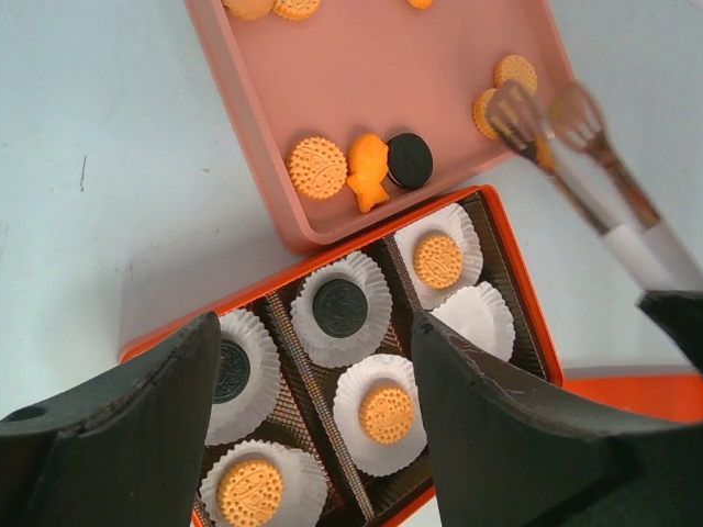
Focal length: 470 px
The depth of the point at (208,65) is 35.4 cm.
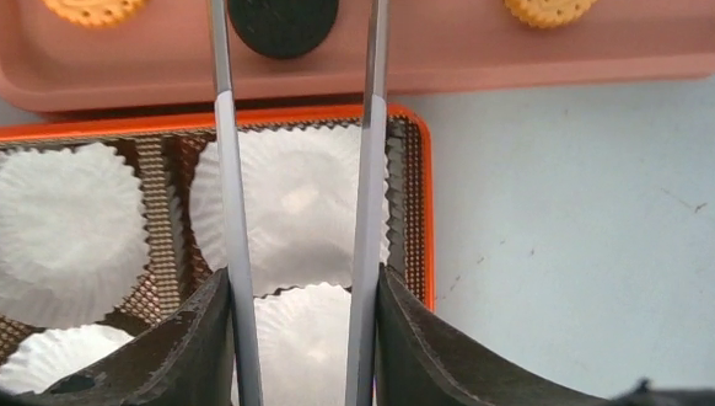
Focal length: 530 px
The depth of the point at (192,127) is 19.0 cm.
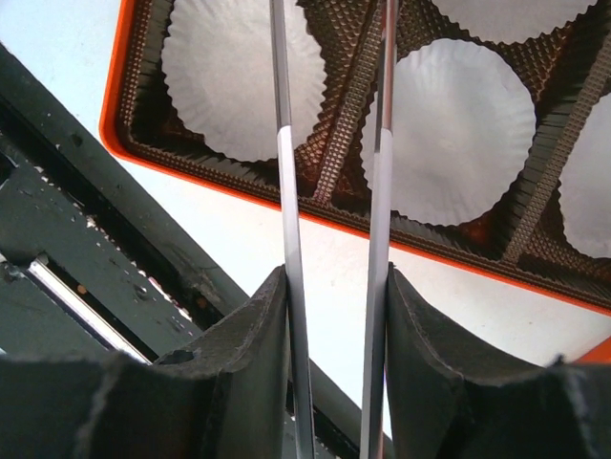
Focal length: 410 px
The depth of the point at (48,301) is 29.0 cm.
